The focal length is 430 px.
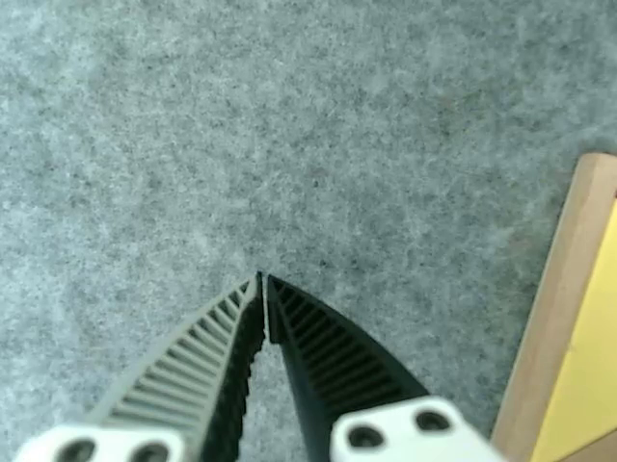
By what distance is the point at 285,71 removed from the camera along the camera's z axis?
145 mm

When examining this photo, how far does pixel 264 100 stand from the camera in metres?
0.145

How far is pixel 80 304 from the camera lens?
149mm

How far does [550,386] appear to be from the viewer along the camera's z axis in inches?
5.66

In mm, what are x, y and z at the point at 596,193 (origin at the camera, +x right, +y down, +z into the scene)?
(93, -12, 140)

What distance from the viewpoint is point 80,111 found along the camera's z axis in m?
0.144

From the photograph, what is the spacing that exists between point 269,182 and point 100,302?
0.071m

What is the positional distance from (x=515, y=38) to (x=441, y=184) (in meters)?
0.054

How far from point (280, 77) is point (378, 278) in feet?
0.248

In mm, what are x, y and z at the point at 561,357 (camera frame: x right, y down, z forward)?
(84, 41, 143)

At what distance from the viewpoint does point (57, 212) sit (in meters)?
0.147

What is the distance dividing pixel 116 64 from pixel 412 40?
0.098 metres

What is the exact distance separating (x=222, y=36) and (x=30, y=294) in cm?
10.8

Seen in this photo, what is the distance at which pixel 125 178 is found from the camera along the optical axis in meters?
0.146

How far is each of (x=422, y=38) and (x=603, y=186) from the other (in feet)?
0.246

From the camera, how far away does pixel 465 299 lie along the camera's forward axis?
15.1 cm

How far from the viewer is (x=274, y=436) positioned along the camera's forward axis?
0.501 ft

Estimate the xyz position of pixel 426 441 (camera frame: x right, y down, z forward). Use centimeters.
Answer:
(1.9, 3.4, 7.1)
